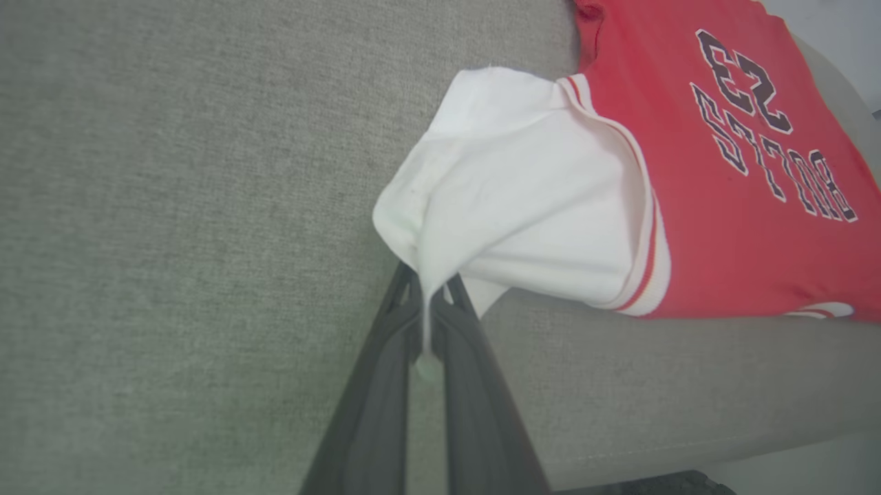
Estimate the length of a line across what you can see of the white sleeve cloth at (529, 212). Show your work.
True size ≈ 10.2 cm
Edge pixels: (418, 142), (628, 275)
Size in pixels = √((628 - 418)² + (275 - 142)²) = 249 px
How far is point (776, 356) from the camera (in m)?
0.20
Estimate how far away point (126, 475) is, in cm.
9.6
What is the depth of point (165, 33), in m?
0.12
